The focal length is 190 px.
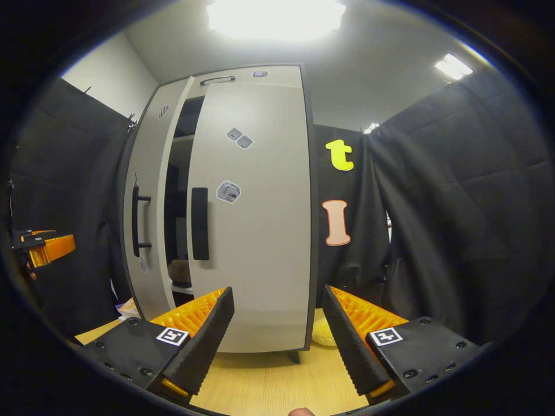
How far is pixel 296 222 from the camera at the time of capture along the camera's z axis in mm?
348

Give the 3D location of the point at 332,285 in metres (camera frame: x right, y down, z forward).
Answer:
(0.367, 0.580, 1.090)

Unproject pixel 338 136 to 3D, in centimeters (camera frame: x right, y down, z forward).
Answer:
(46.1, -61.8, 125.4)

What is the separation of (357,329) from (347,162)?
4.250 feet

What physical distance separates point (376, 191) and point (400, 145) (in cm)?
39.1

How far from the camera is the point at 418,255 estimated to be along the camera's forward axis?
27.38 inches

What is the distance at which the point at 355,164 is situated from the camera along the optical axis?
3.953ft

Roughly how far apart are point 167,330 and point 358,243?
1.22m

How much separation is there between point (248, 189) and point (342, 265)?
40.32 inches

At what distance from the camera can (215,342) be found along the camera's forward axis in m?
0.08

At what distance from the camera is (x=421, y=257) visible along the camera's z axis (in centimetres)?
67.0

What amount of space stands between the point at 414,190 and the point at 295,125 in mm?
807

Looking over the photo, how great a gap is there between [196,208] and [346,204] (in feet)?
3.43

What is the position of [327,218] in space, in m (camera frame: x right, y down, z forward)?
(0.312, 0.071, 1.122)

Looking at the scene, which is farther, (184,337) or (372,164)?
(372,164)

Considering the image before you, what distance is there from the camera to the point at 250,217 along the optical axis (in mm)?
326

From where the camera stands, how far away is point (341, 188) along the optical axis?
1.17 metres

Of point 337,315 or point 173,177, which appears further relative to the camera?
point 173,177

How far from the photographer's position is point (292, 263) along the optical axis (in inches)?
13.47

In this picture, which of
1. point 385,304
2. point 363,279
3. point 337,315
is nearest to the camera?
point 337,315

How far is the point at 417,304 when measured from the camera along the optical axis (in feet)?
1.98

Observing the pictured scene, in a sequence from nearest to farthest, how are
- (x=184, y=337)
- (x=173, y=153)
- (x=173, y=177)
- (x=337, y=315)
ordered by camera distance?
(x=184, y=337), (x=337, y=315), (x=173, y=153), (x=173, y=177)

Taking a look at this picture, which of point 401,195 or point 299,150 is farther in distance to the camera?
point 401,195
